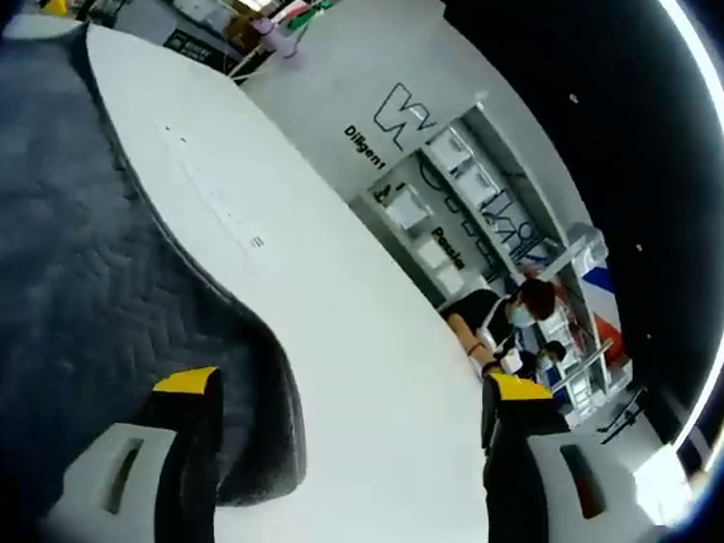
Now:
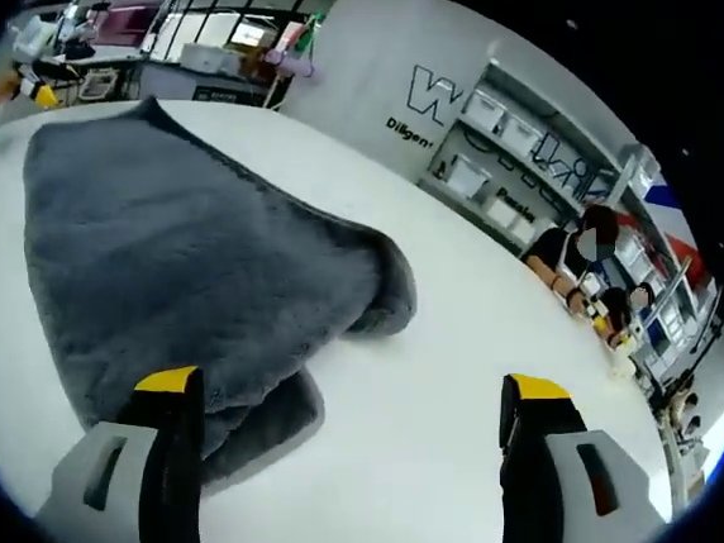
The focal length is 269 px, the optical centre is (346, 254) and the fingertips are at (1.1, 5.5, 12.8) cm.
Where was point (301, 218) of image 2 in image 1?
[165, 268]
